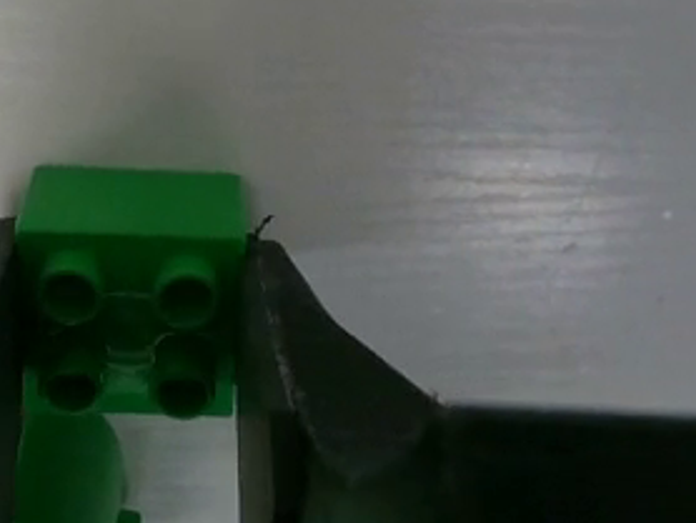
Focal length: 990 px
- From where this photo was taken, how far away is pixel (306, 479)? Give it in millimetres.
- 73 millimetres
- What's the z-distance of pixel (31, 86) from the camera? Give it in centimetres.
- 14 centimetres
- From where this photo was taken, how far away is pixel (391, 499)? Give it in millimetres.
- 46 millimetres
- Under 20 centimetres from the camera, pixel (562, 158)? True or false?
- True
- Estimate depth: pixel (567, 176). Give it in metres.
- 0.16 metres
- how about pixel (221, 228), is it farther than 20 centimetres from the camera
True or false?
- False
